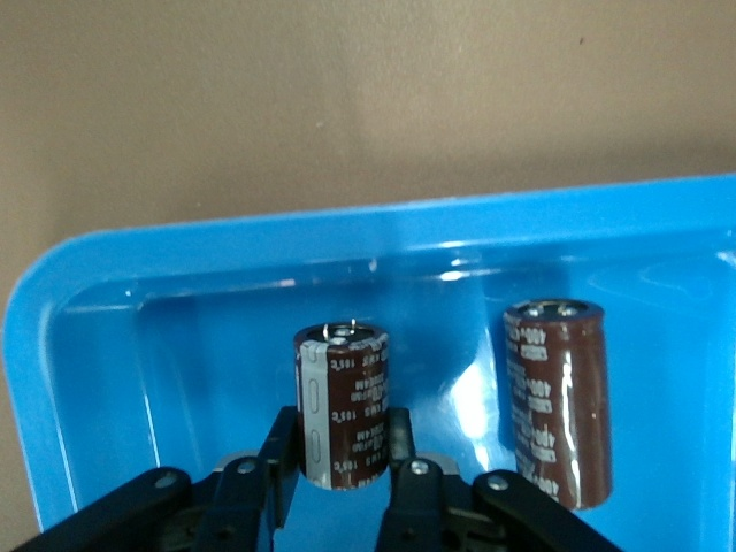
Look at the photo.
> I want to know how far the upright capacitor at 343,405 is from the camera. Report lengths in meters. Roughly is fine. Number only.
0.13
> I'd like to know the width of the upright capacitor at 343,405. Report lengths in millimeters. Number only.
27
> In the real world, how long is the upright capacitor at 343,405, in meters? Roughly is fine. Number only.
0.05
